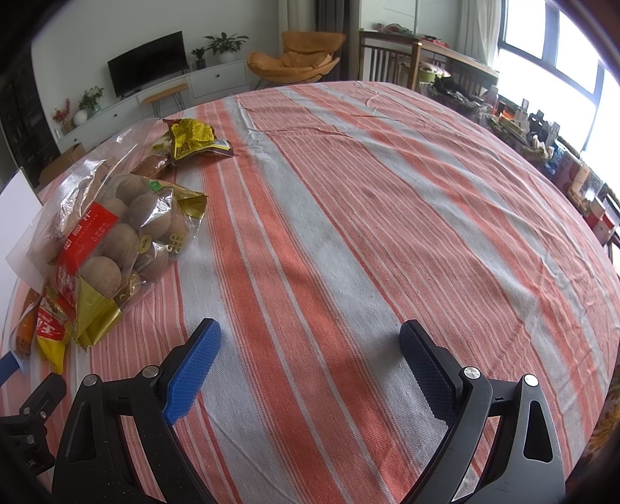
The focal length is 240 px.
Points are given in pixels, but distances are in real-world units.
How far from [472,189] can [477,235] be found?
0.228 ft

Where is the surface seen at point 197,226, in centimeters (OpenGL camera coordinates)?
(-8.1, 2.2, -16.1)

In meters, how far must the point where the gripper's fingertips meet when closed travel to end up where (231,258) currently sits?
0.06

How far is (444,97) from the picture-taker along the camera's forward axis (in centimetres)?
51.4

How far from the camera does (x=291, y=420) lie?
3.48 inches

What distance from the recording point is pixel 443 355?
7.4 centimetres

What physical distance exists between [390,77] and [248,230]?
84.12 inches

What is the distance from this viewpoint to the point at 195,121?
0.25 m

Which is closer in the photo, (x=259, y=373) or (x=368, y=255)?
(x=259, y=373)

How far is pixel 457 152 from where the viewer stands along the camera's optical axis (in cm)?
23.5

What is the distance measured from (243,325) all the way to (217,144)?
0.19 meters

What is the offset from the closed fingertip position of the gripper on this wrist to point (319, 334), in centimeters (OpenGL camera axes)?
(0.5, -0.2, 1.5)

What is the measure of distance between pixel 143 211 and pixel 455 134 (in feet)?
1.26

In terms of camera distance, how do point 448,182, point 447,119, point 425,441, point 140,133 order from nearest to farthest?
1. point 425,441
2. point 140,133
3. point 448,182
4. point 447,119

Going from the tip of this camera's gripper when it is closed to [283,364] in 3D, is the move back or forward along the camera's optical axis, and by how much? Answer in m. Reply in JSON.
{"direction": "back", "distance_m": 0.024}

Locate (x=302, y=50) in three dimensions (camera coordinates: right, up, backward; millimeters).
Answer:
(-43, 1817, -1527)

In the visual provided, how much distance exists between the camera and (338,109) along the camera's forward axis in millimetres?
304

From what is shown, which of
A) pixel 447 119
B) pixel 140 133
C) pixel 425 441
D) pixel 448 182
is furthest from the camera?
pixel 447 119

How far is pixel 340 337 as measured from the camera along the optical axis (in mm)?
113

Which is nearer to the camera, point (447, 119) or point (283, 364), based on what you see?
point (283, 364)

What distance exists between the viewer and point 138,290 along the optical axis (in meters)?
0.11

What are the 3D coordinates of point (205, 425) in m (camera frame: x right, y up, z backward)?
(-0.049, -0.080, -0.084)

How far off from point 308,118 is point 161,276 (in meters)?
0.26

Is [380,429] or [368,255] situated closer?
[380,429]

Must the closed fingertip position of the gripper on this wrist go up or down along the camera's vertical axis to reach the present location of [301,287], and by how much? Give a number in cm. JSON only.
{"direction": "up", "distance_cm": 2.0}

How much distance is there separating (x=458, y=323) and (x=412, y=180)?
0.13 meters

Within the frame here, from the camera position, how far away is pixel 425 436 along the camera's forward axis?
7.8 centimetres
